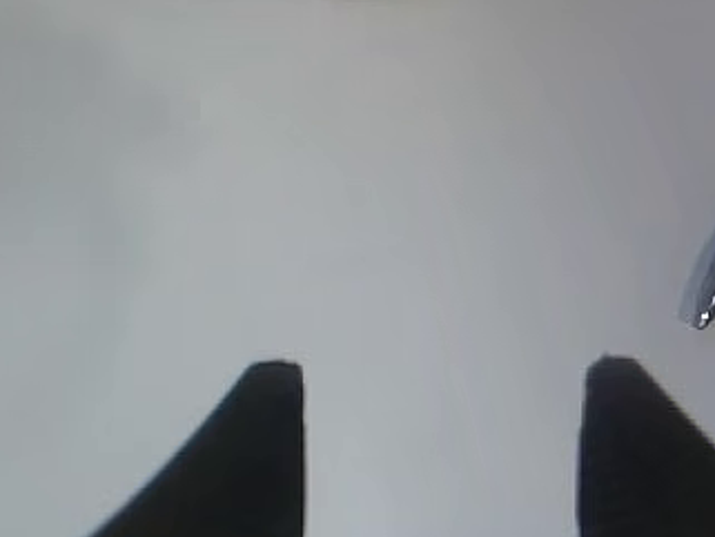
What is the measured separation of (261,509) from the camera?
98mm

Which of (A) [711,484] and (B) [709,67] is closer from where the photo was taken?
(A) [711,484]

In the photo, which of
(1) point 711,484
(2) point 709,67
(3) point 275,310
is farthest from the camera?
(3) point 275,310

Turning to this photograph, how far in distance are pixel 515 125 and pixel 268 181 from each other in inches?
3.31

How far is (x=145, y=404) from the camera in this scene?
380 mm

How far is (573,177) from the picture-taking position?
0.351m

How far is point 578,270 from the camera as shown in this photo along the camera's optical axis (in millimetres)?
354

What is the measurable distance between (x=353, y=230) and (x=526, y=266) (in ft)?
0.191

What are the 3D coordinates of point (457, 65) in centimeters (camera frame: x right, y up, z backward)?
(3.3, 6.6, -35.3)

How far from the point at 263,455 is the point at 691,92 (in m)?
0.279

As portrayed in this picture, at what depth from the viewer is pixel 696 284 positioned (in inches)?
13.70

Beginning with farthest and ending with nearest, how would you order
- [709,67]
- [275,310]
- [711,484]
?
[275,310] > [709,67] > [711,484]

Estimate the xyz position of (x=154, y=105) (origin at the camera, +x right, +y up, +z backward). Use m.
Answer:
(-0.068, 0.055, -0.369)

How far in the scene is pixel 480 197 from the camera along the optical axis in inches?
14.01

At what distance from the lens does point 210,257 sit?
0.371m

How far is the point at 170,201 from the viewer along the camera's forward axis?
0.371m

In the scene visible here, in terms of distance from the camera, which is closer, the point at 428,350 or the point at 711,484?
the point at 711,484

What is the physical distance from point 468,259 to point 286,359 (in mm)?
69

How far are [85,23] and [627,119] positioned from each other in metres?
0.183

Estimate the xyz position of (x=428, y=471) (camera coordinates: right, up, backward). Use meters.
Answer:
(0.024, -0.066, -0.367)

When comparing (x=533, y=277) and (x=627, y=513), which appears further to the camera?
(x=533, y=277)

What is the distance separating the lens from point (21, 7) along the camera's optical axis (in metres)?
0.373

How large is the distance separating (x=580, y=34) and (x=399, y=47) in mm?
59
